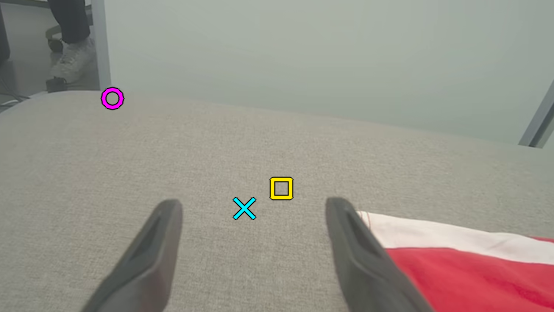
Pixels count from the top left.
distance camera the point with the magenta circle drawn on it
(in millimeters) about 507 millimeters
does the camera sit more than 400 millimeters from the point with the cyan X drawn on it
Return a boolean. false
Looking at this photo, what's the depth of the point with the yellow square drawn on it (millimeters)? about 337 millimeters
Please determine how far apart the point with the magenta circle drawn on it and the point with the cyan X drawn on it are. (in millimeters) about 314 millimeters
